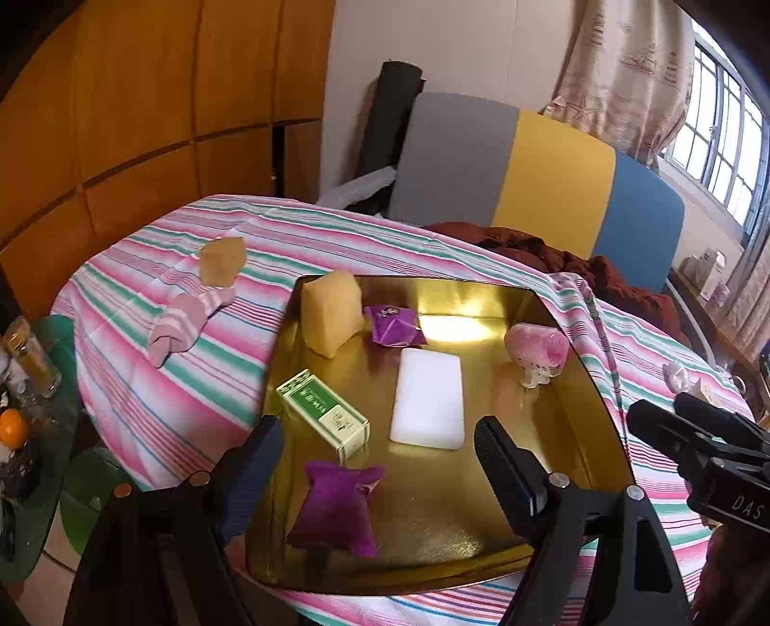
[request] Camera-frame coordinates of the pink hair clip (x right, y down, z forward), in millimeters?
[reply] (145, 10, 243)
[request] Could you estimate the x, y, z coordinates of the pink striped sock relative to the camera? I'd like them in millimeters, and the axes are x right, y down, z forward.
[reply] (-198, -16, 259)
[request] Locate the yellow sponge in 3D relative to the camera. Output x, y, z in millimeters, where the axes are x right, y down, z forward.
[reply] (-43, -22, 269)
